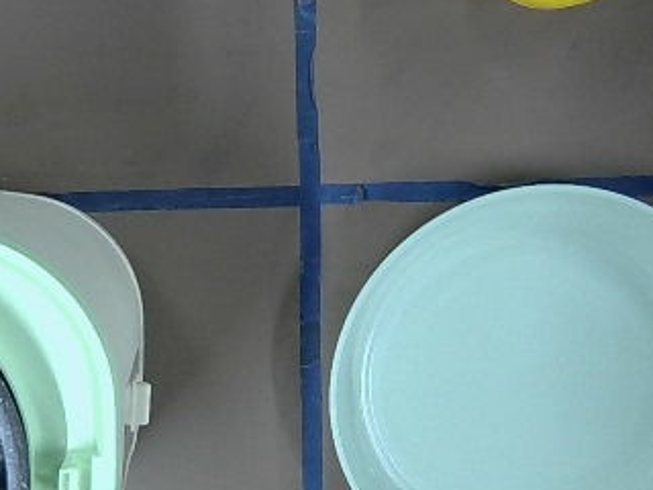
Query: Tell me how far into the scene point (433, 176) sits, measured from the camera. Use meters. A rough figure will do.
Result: It's 0.46 meters away.
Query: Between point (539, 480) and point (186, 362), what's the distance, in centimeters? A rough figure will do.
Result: It's about 19 centimeters.
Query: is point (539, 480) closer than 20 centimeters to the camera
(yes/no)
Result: no
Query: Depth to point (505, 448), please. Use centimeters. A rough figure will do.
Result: About 48 centimeters.
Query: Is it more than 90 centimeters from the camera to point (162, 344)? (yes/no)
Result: no
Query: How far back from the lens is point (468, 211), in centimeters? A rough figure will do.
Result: Close to 45 centimeters.
